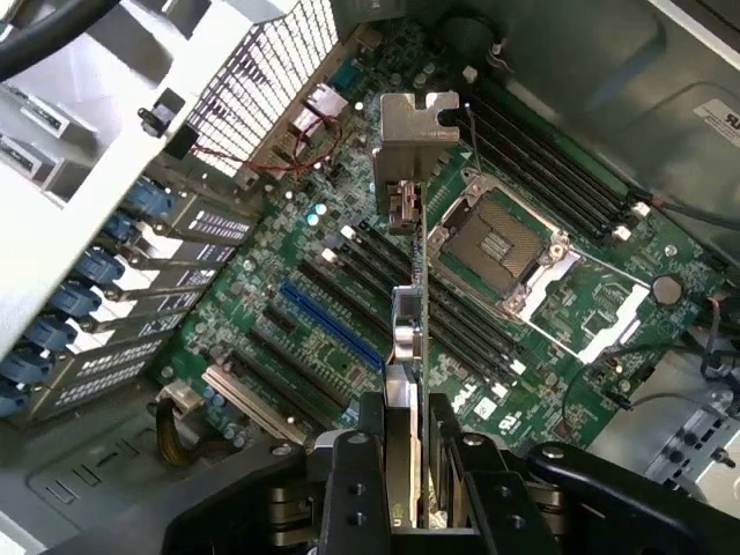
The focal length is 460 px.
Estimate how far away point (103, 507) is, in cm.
22.5
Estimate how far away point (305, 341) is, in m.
0.330
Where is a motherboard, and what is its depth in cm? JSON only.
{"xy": [556, 271], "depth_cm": 30.8}
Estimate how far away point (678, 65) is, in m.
0.199
